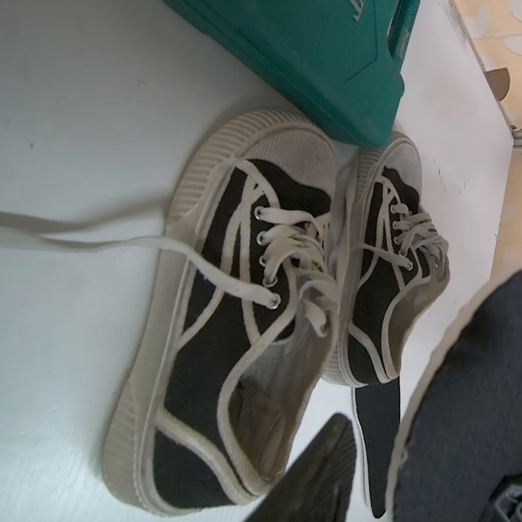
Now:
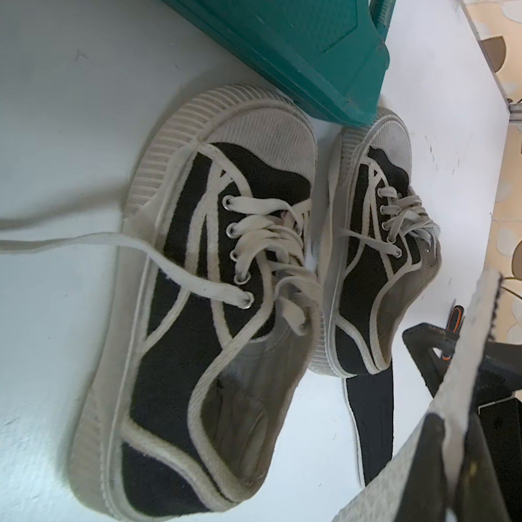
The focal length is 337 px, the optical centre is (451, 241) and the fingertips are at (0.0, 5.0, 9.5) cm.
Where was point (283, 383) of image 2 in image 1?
[301, 385]
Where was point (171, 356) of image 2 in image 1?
[204, 351]
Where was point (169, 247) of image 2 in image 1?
[207, 250]
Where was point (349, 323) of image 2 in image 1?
[362, 332]
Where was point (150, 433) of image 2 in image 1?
[182, 423]
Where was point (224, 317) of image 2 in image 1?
[254, 316]
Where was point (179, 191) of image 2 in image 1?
[217, 201]
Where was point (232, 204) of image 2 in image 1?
[262, 214]
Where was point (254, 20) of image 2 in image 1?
[290, 53]
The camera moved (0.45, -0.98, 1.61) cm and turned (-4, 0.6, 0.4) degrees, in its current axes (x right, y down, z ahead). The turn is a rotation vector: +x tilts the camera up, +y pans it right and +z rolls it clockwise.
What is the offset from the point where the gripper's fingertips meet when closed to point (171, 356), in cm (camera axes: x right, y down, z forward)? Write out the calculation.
In image 1: (204, 351)
Lens distortion: small
With the camera's turn undone = (204, 351) rotated by (4, -0.6, -0.4) degrees = (204, 328)
Parallax in x = 204 - 171 = 33 px
Pixels from centre = 204 - 451 = -247 px
Depth = (focal length * move right - pixels from centre * move ahead) / parallax = (337 * 0.45 - (-247) * 1.61) / 33 = (151.65 - (-397.67)) / 33 = 549.32 / 33 = 16.6 cm
Right of the camera: about -13.9 cm
Down from the camera: about 5.4 cm
From the fingertips = (right, down, depth) - fingertips = (-13.9, 5.4, 16.6) - (0.0, 5.0, 9.5) = (-13.9, 0.4, 7.1) cm
Is that point where the fingertips would close? no
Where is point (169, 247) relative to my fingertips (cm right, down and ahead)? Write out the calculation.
In image 1: (207, 250)
Lens distortion: small
With the camera's turn undone = (207, 250) rotated by (4, -0.6, -0.4) degrees = (201, 228)
Parallax in x = 201 - 169 = 32 px
Pixels from centre = 201 - 451 = -250 px
Depth = (focal length * move right - pixels from centre * move ahead) / parallax = (337 * 0.45 - (-250) * 1.61) / 32 = (151.65 - (-402.5)) / 32 = 554.15 / 32 = 17.3 cm
Right of the camera = (x - centre x) * depth / focal length = (169 - 451) * 17.3 / 337 = -14.5 cm
Down from the camera = (y - centre y) * depth / focal length = (247 - 241) * 17.3 / 337 = 0.3 cm
From the fingertips = (right, down, depth) - fingertips = (-14.5, 0.3, 17.3) - (0.0, 5.0, 9.5) = (-14.5, -4.7, 7.8) cm
Is that point where the fingertips would close? no
